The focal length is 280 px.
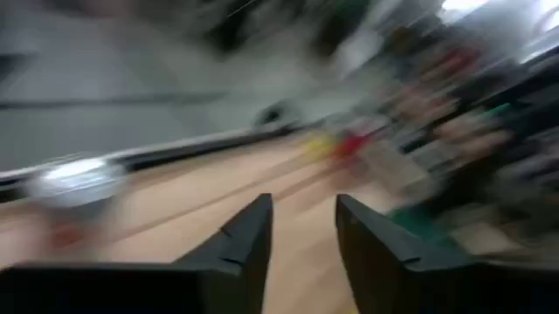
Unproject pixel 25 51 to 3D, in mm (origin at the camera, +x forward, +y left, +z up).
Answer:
(1805, 1644, 693)

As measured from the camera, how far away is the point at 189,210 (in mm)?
396

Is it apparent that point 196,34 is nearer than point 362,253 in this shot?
No

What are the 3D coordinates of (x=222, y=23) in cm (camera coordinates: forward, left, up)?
(332.2, 69.5, 161.0)

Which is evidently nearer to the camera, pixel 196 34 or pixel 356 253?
pixel 356 253

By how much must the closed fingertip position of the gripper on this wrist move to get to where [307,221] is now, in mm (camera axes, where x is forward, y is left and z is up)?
(377, -36, -89)

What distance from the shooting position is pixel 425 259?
60 millimetres

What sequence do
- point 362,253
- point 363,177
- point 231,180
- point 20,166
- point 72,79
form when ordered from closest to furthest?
point 362,253 → point 231,180 → point 363,177 → point 20,166 → point 72,79

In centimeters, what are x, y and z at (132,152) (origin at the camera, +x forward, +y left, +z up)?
(41.5, 21.9, 1.1)

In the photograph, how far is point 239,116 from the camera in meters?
2.38

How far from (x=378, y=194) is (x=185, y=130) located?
1.57m

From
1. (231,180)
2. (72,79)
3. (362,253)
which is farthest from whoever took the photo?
(72,79)

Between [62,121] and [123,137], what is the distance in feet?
1.00

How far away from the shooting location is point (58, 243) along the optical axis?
0.956 ft

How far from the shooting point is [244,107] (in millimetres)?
2514

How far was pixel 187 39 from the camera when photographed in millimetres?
3076

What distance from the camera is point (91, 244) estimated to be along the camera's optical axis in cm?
30.7

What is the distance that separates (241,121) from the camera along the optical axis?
7.641ft

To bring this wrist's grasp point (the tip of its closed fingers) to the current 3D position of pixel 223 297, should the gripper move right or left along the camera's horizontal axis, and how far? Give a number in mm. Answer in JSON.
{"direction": "left", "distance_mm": 19}

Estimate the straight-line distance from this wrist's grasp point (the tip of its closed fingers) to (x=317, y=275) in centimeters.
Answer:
34.0

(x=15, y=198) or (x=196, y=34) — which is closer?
(x=15, y=198)

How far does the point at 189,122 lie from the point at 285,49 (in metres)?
2.81

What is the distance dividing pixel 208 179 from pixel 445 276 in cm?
43.4

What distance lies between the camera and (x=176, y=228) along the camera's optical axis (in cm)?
36.7

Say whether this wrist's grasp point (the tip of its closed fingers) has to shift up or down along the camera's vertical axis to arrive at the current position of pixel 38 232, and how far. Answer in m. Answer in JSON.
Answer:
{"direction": "down", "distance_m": 0.058}

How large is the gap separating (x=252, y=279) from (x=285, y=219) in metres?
0.40

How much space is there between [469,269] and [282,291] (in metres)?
0.36
